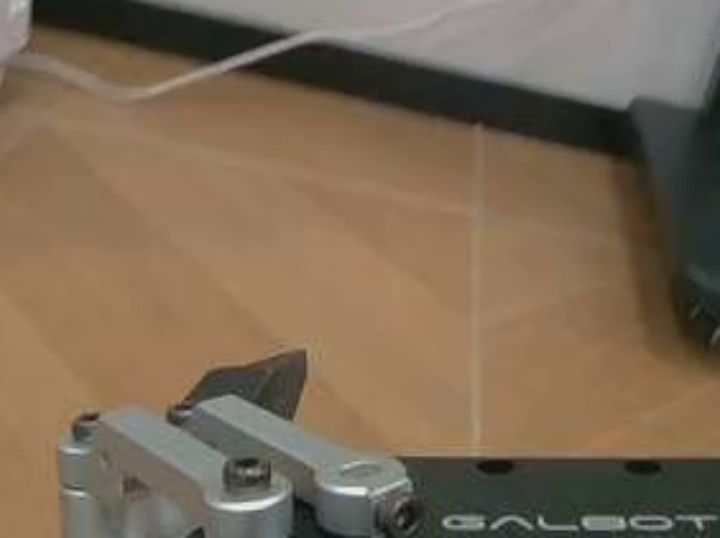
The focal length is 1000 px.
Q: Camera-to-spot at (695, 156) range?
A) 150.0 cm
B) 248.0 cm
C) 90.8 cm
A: C) 90.8 cm
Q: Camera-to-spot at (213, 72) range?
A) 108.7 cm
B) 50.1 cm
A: A) 108.7 cm
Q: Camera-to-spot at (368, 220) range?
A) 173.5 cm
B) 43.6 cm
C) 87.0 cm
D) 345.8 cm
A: C) 87.0 cm
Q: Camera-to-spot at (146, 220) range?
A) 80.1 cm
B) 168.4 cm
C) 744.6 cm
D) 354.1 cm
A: A) 80.1 cm
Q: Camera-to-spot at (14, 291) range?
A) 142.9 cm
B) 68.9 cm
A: B) 68.9 cm
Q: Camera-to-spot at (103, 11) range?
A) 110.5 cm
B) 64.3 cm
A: A) 110.5 cm
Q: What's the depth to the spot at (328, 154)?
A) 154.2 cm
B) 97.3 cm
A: B) 97.3 cm
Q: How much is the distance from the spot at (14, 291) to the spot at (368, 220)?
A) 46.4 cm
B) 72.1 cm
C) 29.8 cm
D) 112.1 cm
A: C) 29.8 cm
